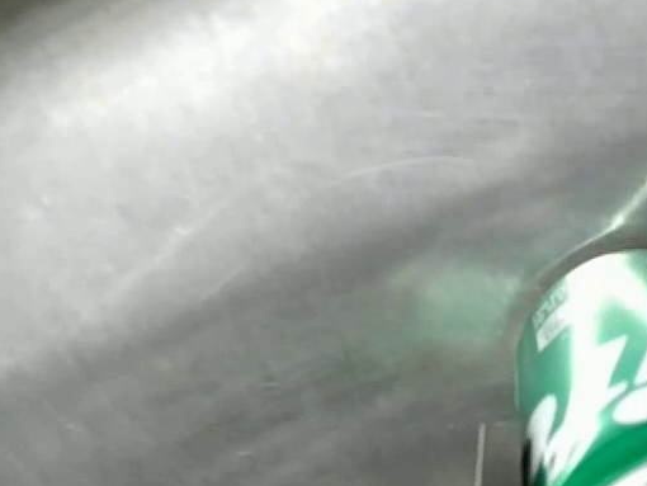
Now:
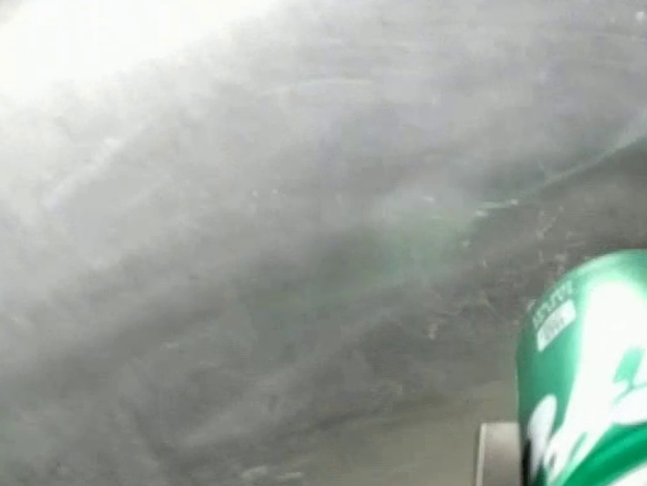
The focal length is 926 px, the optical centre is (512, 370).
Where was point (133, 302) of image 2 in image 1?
[202, 405]
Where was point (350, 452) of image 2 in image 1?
out of view
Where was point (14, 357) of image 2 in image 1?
[70, 467]
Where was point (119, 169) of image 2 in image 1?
[189, 259]
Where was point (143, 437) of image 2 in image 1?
out of view
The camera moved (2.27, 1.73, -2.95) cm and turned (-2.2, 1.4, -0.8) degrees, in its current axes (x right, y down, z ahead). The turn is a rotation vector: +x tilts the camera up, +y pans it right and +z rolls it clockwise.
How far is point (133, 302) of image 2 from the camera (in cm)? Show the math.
Same point in image 1: (202, 405)
Lens distortion: small
Corrected for the turn = (202, 405) rotated by (2.2, -1.4, 0.8) degrees = (177, 365)
Shift in y = 365 − 302 = 63 px
Pixels from centre = 365 − 370 = -5 px
Depth = (focal length × move down − pixels from centre × move ahead) / shift = (926 × 1.73 − (-5) × (-2.95)) / 63 = (1601.98 − 14.75) / 63 = 1587.23 / 63 = 25.2 cm
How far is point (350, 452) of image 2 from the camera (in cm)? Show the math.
Same point in image 1: out of view, so can't triangulate
Depth by eye ≈ 28.0 cm
